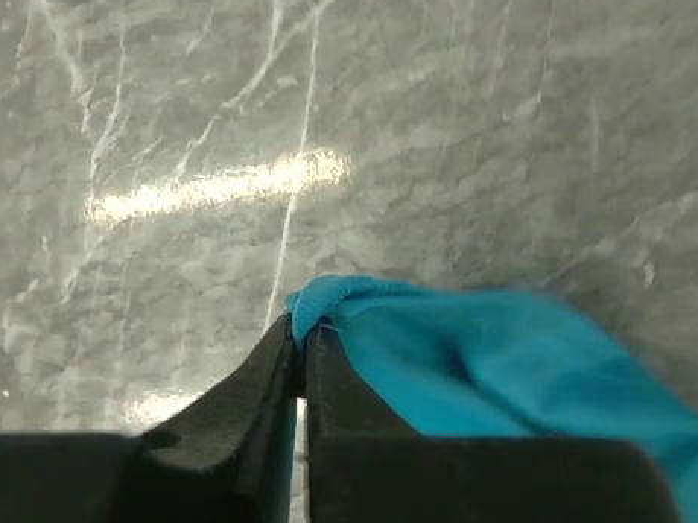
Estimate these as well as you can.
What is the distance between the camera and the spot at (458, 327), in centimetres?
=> roughly 24.5 centimetres
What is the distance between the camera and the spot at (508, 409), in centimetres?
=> roughly 24.2 centimetres
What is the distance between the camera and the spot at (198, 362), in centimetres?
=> roughly 29.5 centimetres
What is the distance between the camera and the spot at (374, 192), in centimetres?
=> roughly 26.7 centimetres
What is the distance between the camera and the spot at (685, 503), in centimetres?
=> roughly 24.9 centimetres
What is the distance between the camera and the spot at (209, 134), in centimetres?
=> roughly 28.0 centimetres
